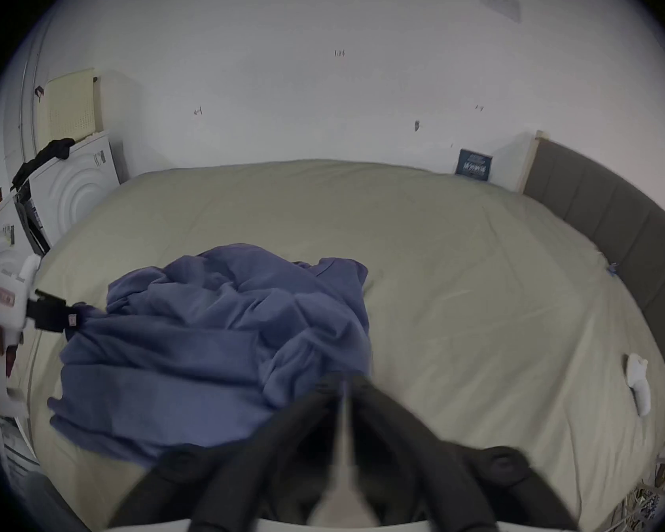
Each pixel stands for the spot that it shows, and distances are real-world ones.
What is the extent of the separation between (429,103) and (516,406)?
100.1 cm

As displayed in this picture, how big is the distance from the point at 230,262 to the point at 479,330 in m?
0.325

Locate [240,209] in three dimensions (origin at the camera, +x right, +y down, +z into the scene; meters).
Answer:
(-0.205, -0.127, 0.466)

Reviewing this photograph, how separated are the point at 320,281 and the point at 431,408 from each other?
170 millimetres

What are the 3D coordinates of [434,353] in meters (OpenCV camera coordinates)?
(0.111, 0.095, 0.217)

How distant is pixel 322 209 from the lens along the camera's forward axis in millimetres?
461

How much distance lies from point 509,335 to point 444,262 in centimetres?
15.6

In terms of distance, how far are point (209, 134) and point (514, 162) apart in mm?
1444

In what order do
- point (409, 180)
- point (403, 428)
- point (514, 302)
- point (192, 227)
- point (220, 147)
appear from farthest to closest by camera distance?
1. point (220, 147)
2. point (409, 180)
3. point (192, 227)
4. point (514, 302)
5. point (403, 428)

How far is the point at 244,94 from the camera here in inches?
28.69

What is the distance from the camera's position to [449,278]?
30.7 cm

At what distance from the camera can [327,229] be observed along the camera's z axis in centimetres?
39.9

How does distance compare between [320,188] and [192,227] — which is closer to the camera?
[192,227]

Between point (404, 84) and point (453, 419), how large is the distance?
3.340ft

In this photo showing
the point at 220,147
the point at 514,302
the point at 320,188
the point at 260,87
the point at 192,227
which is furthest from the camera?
the point at 220,147

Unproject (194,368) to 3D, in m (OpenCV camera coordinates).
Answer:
(-0.125, 0.089, 0.163)

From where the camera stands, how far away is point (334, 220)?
0.426 metres

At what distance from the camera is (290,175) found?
2.154 feet

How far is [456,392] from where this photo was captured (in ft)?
0.591

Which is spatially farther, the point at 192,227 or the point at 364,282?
the point at 192,227

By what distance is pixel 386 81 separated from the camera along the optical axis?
673 millimetres

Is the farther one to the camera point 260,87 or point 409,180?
point 260,87

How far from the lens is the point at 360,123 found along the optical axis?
31.20 inches
